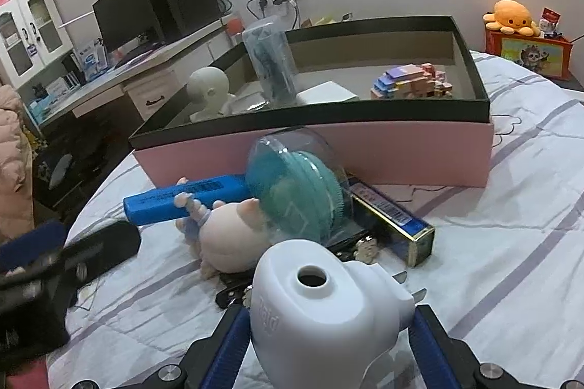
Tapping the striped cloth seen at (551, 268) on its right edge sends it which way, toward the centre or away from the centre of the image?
toward the centre
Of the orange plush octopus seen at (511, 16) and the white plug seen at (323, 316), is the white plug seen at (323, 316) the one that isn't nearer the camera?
no
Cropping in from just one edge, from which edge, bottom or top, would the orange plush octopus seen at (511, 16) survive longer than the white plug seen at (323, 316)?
bottom
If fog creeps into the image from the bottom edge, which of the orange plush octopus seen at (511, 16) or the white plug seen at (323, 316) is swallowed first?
the white plug
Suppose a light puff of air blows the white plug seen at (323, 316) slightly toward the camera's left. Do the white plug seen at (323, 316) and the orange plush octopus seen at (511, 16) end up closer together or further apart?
further apart
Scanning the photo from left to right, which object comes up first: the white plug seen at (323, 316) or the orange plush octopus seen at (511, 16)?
the white plug
